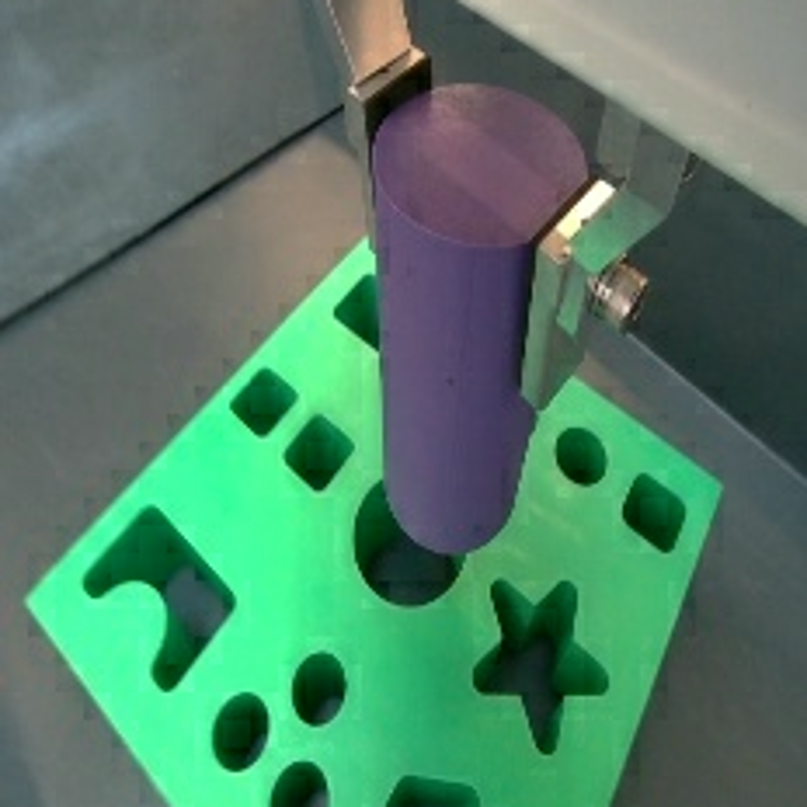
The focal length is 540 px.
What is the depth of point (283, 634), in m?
0.227
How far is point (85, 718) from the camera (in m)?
0.256
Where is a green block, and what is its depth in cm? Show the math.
Position in the image: (286, 669)
Opposite edges: (163, 449), (616, 778)
Apparent span = sqrt((616 - 163)**2 + (778 - 449)**2) = 560 px
Real span ~ 23.1 cm
Depth = focal length * real span / apparent span = 540 * 23.1 / 560 = 22.3 cm
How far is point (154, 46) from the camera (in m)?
0.412
